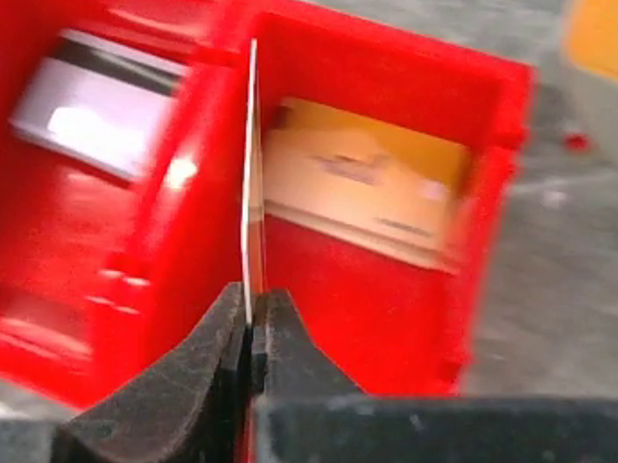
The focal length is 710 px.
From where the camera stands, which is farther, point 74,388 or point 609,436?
point 74,388

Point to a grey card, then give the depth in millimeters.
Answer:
(99, 113), 332 millimeters

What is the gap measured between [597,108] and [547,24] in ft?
0.372

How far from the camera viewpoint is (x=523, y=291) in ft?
1.075

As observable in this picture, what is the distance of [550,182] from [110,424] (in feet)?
0.994

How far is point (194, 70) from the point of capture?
0.908ft

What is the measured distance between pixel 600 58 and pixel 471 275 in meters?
0.087

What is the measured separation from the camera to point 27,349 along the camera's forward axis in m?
0.277

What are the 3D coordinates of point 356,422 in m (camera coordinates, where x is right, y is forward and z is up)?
(0.002, 0.034, -0.009)

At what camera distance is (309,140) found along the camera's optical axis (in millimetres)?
337

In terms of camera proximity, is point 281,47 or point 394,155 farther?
point 394,155

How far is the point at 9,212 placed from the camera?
0.338 metres

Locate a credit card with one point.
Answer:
(254, 151)

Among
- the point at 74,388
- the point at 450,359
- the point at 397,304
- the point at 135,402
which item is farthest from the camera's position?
the point at 397,304

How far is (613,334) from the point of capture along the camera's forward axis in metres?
0.321

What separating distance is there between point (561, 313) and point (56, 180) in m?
0.247

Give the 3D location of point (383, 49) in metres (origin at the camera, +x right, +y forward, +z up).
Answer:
(0.029, 0.281, 0.073)

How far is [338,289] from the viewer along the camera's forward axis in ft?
1.071

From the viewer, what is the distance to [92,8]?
1.044 ft
